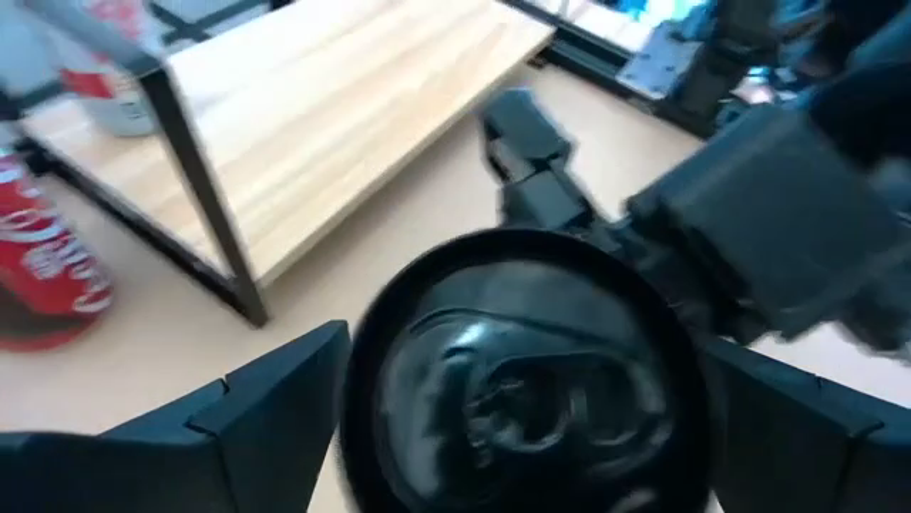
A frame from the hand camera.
how much do we translate the arm in the plane normal to the approach direction to target the white can at (111, 99)
[A] 0.215 metres left / 0.054 metres down
[B] 0.215 metres right / 0.054 metres down
[C] 0.215 metres left / 0.054 metres up
[D] 0.215 metres right / 0.054 metres up
C
Fingertips: closer than 0.13 metres to the red Coca-Cola can at (54, 284)?
[A] No
[B] Yes
A
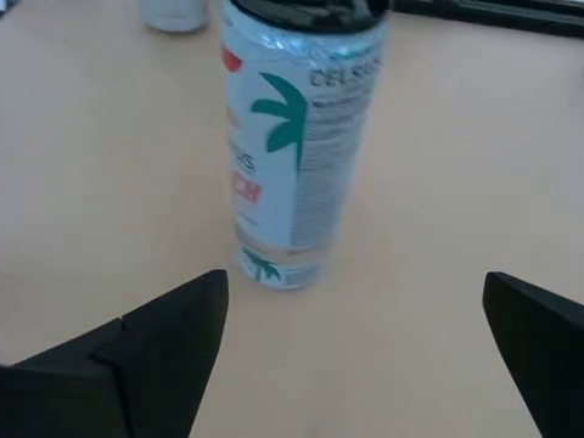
how much do we translate the arm in the plane normal to the approach direction to target the silver canned beverage at (301, 44)
[A] 0.017 metres left / 0.064 metres down
[B] 0.017 metres left / 0.064 metres up
B
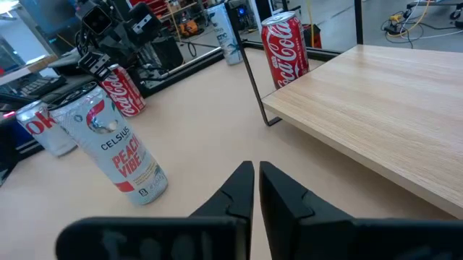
how much do we translate the arm in the plane normal to the approach direction to target the red Coca-Cola can at (283, 42)
[A] 0.066 metres right / 0.057 metres up
[B] 0.066 metres left / 0.057 metres up
[C] 0.066 metres right / 0.057 metres down
[D] 0.066 metres left / 0.057 metres down
A
